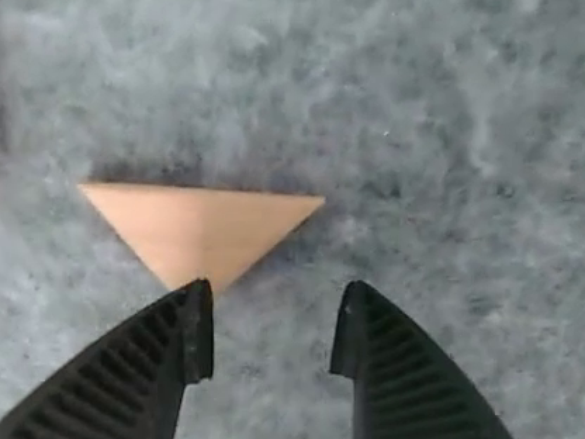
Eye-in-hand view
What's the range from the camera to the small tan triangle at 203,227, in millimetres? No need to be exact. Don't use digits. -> One hundred twenty-five millimetres.
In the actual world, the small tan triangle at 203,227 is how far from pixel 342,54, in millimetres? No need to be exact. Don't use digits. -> Forty-four millimetres.
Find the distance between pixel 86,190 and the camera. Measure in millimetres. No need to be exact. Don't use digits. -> One hundred twenty-three millimetres.
